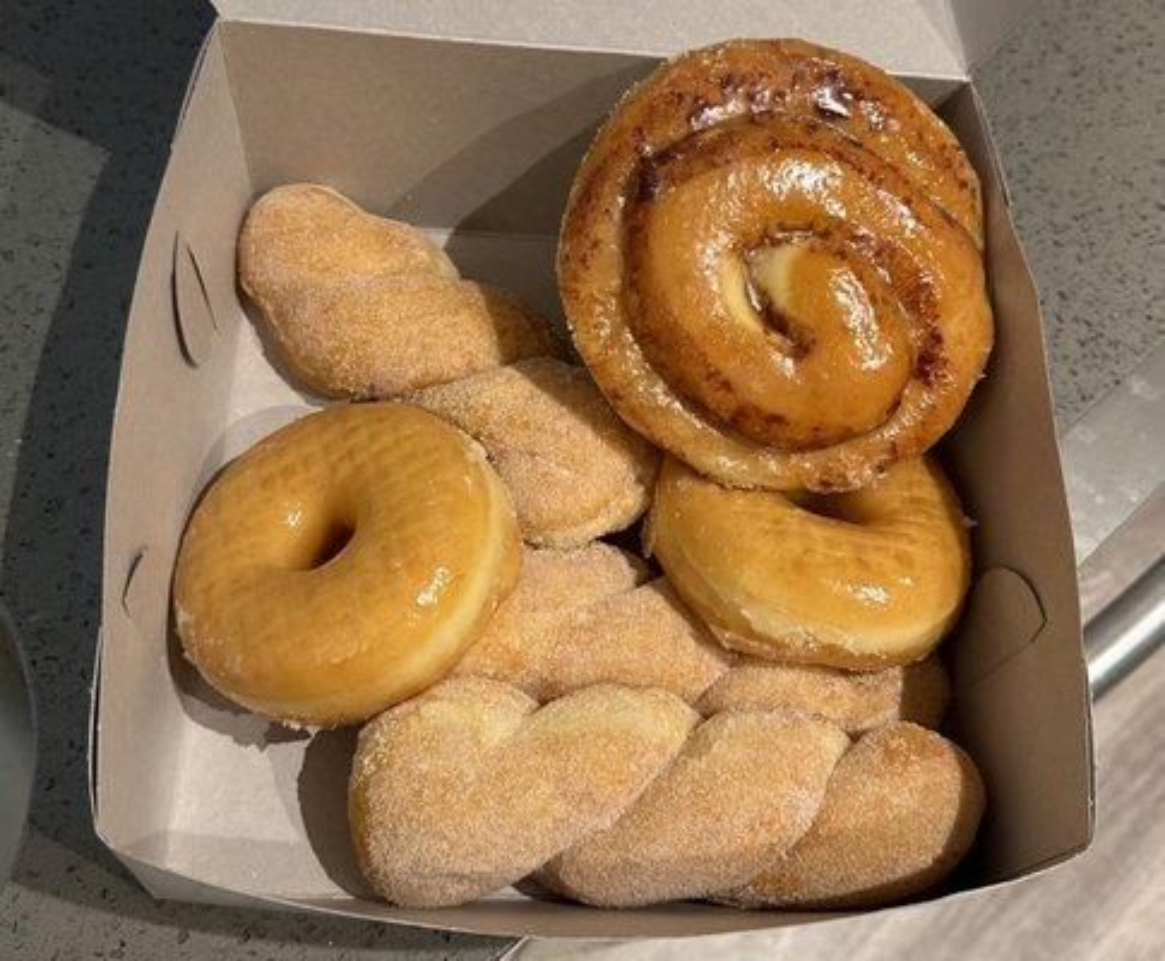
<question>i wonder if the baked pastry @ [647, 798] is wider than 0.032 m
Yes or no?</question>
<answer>yes</answer>
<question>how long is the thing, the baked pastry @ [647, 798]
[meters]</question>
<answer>0.162 m</answer>
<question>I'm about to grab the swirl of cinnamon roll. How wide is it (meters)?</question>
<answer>0.113 m</answer>
